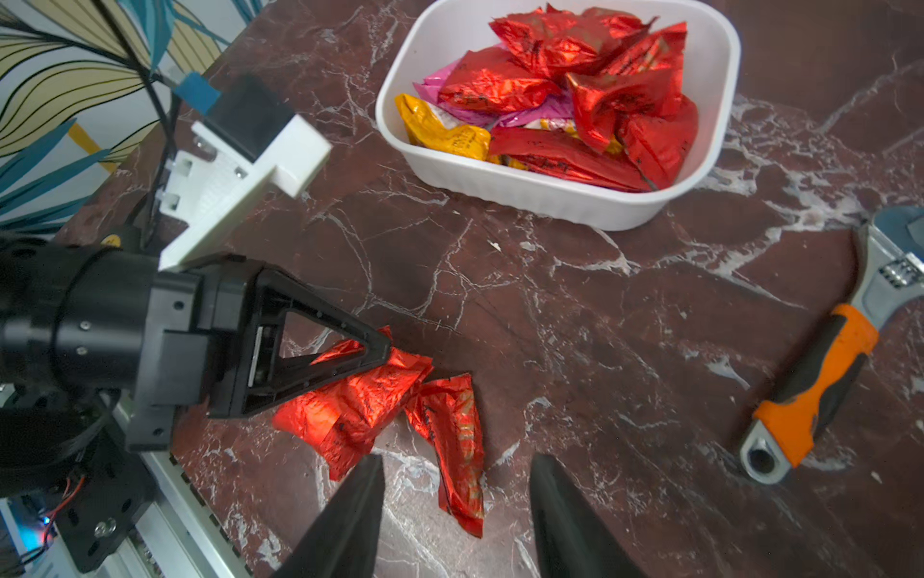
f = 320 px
Query: How far forward along the gripper's pointing direction does the orange-handled wrench @ (819, 380) sit relative to the gripper's fingertips?
Result: 90 mm
Query: Is moving up or moving down in the wrist cam view what aims the gripper at the white storage box @ (549, 200)?
Result: up
Query: How far does the arm still need to advance before the fingertips are even with the white storage box @ (549, 200)?
Result: 177 mm
Query: What is the fingertip distance to the flatter red tea bag @ (454, 440)?
Result: 128 mm
Query: Is the crumpled red tea bag @ (359, 411) within a radius of 200 mm around the gripper fingertips? Answer yes or no.
Result: yes
Query: Tell me whether the orange-handled wrench @ (819, 380) is left or right of the end effector.
Result: right
